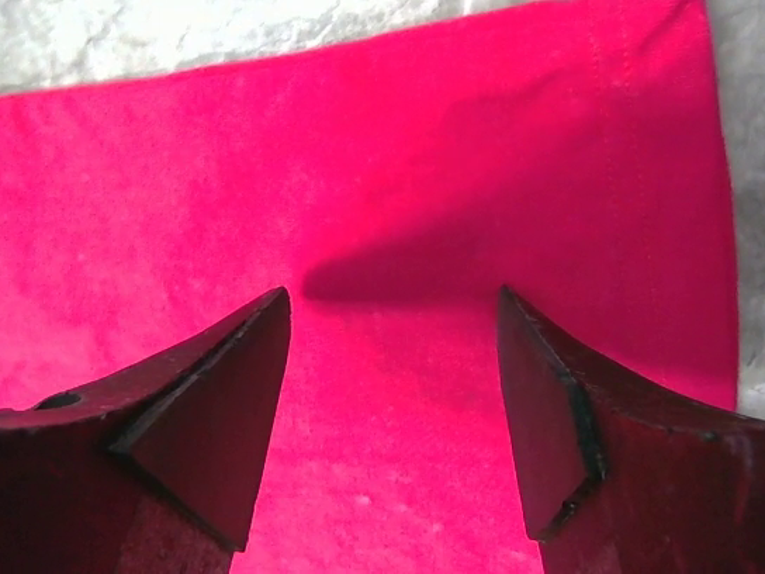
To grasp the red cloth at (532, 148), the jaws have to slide right.
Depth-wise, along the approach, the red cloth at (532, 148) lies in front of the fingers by 2cm.
